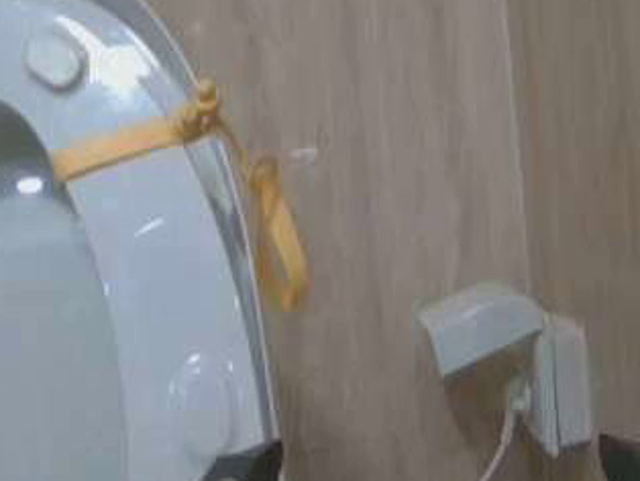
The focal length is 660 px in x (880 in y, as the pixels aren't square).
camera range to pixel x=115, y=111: 43.6 cm
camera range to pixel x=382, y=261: 68.7 cm
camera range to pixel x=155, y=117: 43.1 cm
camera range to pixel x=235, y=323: 36.8 cm
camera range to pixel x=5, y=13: 47.6 cm
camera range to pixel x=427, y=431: 67.3 cm
